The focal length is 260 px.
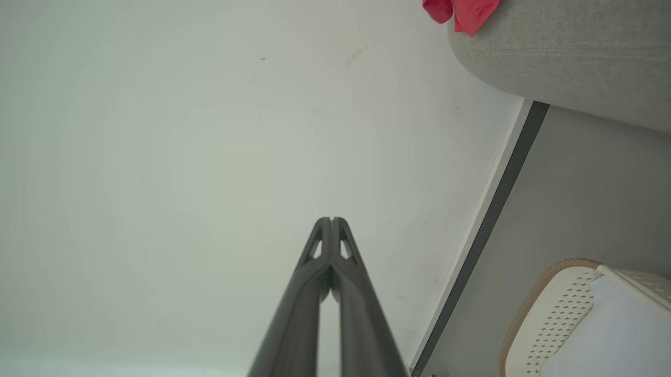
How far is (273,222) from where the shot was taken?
0.631m

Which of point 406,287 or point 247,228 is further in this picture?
point 406,287

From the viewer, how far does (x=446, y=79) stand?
0.498 m

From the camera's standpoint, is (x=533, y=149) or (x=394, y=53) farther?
(x=533, y=149)

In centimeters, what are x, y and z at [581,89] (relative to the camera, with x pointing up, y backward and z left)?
(9.7, -19.5, -20.4)

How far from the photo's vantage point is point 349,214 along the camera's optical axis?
0.634 meters

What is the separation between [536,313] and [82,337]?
1.243m

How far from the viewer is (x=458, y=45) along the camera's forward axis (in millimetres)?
319

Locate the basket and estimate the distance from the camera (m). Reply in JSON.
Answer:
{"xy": [566, 314], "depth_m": 0.398}

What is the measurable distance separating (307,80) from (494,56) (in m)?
0.323

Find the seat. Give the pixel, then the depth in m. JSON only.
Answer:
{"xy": [566, 58], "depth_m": 0.182}

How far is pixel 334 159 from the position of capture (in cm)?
56.3

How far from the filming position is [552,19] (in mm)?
177

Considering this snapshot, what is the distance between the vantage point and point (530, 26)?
199 mm

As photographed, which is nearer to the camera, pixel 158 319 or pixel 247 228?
pixel 247 228

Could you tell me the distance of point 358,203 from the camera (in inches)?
24.49

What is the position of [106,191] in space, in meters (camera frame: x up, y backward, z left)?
(0.038, -0.558, 0.508)

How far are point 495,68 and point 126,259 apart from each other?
864mm

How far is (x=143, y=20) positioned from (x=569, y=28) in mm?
585
